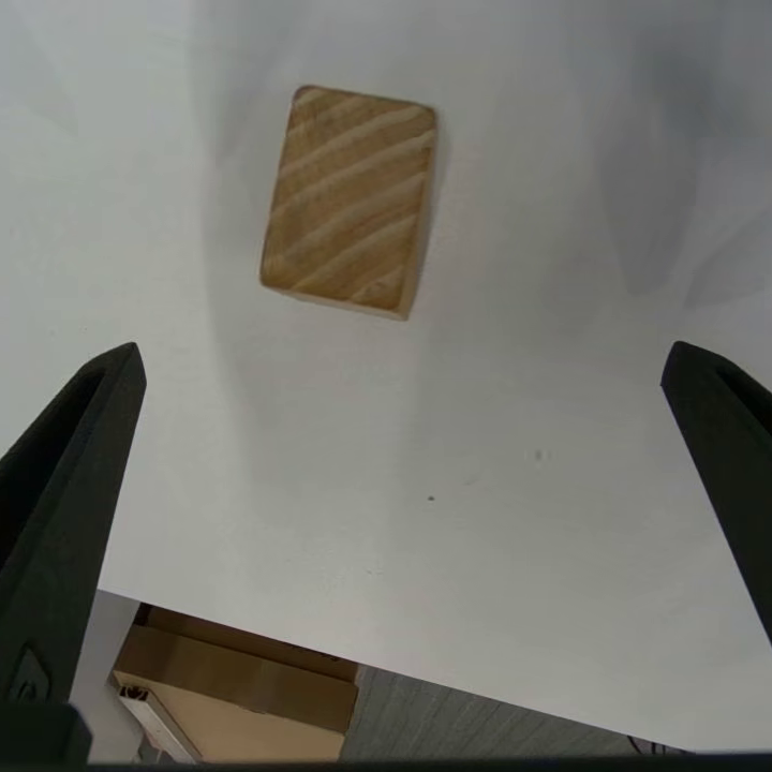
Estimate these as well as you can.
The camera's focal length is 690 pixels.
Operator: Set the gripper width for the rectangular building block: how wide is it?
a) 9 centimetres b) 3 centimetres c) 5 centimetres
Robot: b
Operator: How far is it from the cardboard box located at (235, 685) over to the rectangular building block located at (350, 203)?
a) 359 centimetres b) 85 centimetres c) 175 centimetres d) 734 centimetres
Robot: b
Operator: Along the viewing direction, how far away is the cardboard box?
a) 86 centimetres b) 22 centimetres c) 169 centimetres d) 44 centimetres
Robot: a
